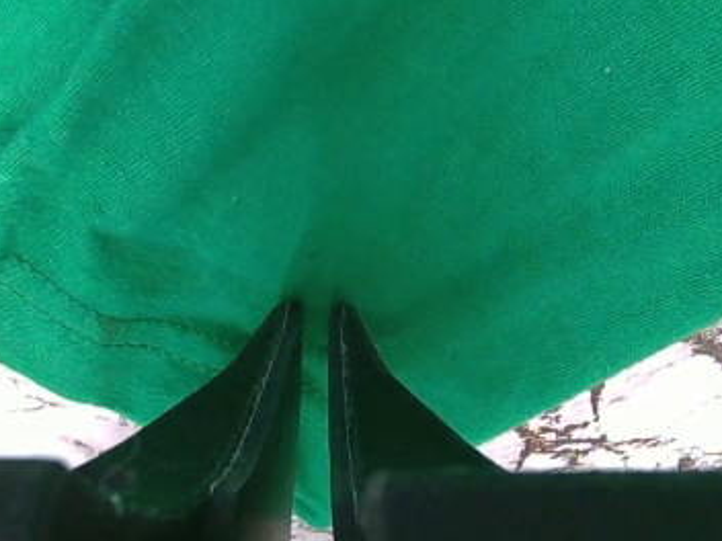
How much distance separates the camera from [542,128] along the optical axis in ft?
0.377

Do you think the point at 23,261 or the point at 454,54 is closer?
the point at 454,54

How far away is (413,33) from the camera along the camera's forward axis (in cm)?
10.8

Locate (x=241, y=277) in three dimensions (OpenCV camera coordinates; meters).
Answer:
(-0.021, 0.001, 0.139)

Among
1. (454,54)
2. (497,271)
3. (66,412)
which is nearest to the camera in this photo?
(454,54)

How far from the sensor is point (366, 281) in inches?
5.43

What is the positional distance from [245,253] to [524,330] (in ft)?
0.163

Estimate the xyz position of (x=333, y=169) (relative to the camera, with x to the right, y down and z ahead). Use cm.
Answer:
(-0.4, -1.6, 12.3)

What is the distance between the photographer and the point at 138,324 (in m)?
0.149

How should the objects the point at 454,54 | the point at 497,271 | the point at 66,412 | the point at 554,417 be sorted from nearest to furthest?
the point at 454,54 → the point at 497,271 → the point at 554,417 → the point at 66,412

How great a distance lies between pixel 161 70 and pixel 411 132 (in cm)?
3.7

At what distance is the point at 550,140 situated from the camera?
116 millimetres

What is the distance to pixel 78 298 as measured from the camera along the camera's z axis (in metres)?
0.145

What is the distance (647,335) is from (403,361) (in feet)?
0.140

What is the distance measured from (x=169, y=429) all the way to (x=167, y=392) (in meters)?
0.072

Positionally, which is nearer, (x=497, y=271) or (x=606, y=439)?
(x=497, y=271)

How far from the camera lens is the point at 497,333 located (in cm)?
14.1

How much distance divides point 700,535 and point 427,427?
2.29 inches

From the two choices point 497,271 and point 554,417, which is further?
point 554,417

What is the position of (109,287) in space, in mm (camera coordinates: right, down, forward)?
(-45, 3, 143)

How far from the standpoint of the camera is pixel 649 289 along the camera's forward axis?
0.427 ft

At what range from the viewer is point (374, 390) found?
10.0 centimetres

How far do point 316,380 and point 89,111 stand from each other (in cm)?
6.3
